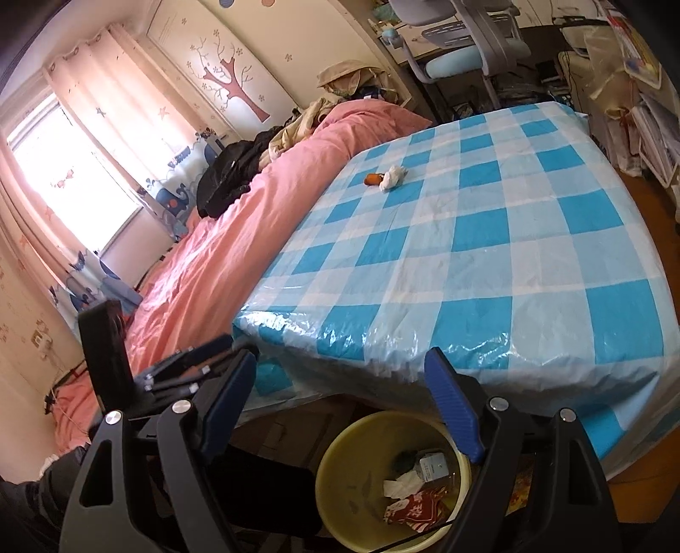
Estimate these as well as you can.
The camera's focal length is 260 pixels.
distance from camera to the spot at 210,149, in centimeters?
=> 142.6 cm.
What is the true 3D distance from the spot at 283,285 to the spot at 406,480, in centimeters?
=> ~42.7 cm
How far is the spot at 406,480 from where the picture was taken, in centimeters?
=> I'd estimate 38.8 cm.
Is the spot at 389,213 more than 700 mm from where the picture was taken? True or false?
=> false
